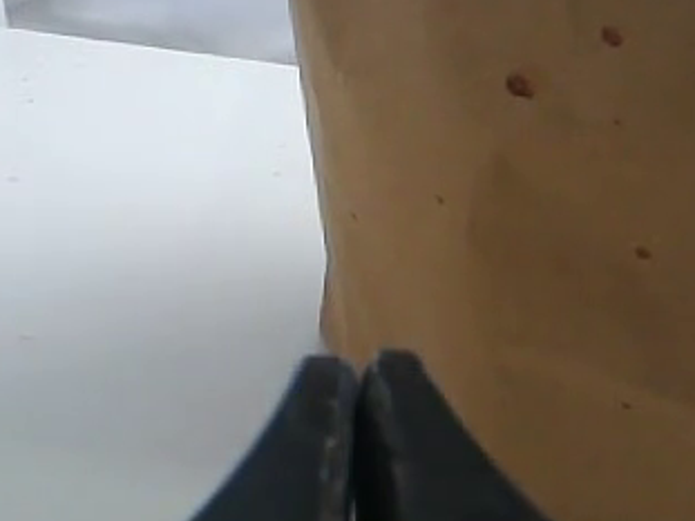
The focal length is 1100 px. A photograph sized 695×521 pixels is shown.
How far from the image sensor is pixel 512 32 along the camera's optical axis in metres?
0.218

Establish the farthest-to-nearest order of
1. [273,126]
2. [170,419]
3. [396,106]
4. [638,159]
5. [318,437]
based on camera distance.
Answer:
[273,126]
[170,419]
[396,106]
[638,159]
[318,437]

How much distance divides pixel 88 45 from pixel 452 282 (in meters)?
0.463

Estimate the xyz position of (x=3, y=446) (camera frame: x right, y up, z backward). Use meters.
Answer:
(-0.117, -0.063, -0.383)

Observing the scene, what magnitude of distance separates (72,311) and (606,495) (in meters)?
0.255

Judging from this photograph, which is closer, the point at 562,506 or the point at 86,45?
the point at 562,506

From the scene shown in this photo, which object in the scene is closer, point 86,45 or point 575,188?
point 575,188

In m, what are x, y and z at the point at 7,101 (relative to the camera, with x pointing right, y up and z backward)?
(-0.185, 0.087, -0.596)

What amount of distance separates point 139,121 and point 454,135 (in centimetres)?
37.7

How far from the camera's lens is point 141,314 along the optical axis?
45.0 centimetres

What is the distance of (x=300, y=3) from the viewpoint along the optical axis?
0.276 meters

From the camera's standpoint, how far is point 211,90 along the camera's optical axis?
2.059ft

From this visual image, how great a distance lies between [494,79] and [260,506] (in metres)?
0.159

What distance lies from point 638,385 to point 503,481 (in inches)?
6.31

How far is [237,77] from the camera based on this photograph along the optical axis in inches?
25.37

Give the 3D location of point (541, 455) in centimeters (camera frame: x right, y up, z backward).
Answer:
(4.7, -4.7, -26.9)

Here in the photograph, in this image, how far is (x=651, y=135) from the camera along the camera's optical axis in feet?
0.676

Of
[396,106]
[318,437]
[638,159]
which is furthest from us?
[396,106]

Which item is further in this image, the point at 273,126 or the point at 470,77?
the point at 273,126

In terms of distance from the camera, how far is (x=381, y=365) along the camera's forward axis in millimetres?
111

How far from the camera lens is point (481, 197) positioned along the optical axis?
0.243 meters

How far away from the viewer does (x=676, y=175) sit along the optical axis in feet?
0.679
